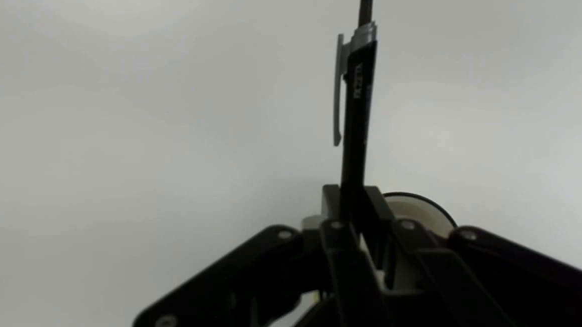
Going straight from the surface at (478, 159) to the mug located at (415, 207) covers 128 millimetres.
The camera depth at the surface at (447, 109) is 362 millimetres.
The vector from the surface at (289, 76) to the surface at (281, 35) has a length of 43 millimetres.
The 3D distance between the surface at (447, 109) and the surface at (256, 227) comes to 223 millimetres.
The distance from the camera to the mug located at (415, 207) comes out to 276 millimetres.
